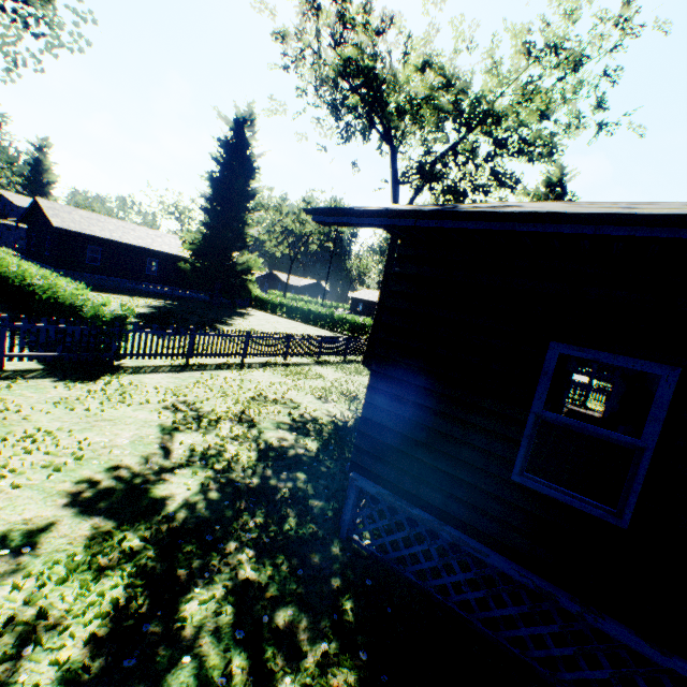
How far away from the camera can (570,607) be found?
3424 mm

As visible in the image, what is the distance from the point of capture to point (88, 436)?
21.5 ft

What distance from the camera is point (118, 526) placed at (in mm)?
4531

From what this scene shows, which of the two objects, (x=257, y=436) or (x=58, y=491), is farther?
(x=257, y=436)

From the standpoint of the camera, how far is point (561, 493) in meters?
3.61

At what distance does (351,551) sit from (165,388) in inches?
286

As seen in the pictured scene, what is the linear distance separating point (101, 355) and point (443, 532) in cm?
1093

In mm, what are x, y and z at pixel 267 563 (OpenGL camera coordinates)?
(-985, -2856, -4469)

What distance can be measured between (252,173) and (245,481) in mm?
36344

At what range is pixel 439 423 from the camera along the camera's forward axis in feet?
14.3

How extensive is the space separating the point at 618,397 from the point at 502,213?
11.7 m

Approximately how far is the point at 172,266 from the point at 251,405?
3205 cm

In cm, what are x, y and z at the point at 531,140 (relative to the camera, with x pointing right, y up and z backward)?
(830, 896, -1513)

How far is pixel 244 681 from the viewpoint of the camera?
10.0ft

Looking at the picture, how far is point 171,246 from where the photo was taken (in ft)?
120

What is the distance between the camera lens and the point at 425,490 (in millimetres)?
4457

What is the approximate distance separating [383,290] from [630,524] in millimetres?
16787

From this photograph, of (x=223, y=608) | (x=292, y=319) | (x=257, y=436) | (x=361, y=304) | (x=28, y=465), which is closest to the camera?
(x=223, y=608)

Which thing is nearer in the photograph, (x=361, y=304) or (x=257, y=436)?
(x=257, y=436)

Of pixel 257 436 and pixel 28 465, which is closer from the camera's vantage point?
pixel 28 465

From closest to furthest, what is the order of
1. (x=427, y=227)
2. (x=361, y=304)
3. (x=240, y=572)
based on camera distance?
1. (x=427, y=227)
2. (x=240, y=572)
3. (x=361, y=304)

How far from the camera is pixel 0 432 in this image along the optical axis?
6098 mm

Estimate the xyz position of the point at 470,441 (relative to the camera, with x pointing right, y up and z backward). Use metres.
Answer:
(1.53, -1.18, -4.13)
